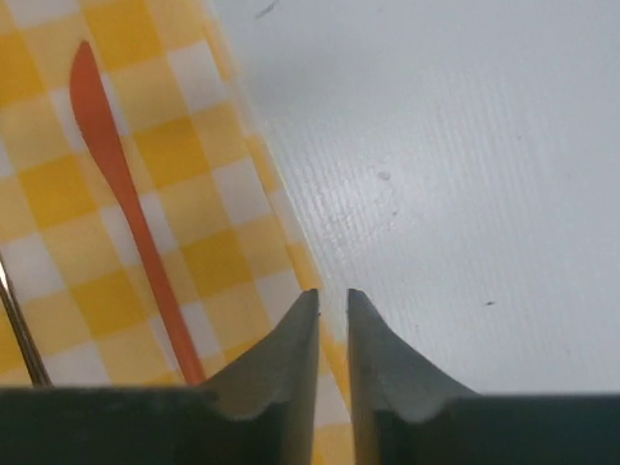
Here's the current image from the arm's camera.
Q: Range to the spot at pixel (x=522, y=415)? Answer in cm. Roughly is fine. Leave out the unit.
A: 3
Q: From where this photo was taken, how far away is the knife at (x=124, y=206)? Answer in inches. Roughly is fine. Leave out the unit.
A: 8
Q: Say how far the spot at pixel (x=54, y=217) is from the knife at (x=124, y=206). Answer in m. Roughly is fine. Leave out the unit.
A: 0.03
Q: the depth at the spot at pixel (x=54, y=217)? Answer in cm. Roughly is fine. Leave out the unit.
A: 21
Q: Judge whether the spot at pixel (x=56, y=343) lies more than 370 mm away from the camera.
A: no
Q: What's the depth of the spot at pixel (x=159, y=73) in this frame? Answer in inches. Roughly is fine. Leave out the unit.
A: 8
